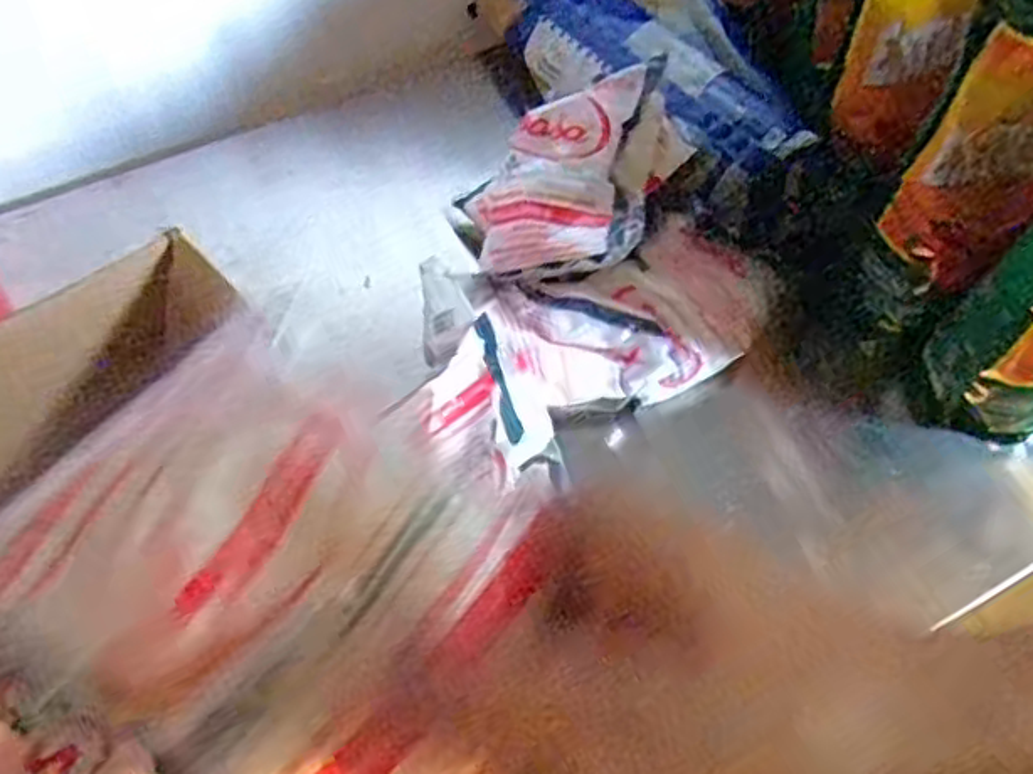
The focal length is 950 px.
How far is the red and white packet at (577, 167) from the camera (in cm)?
54.6
